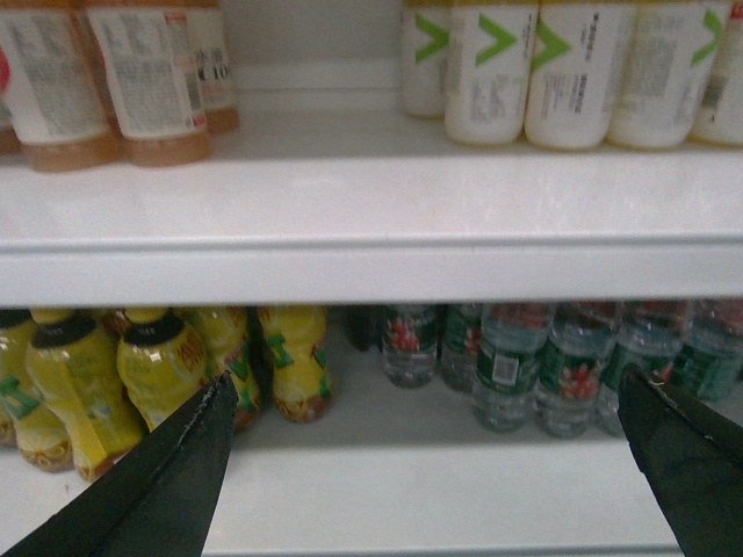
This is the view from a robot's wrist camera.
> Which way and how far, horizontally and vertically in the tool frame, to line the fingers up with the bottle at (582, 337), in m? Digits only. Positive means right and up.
+0.18, -0.18
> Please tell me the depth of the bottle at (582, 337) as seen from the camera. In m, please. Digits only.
0.43
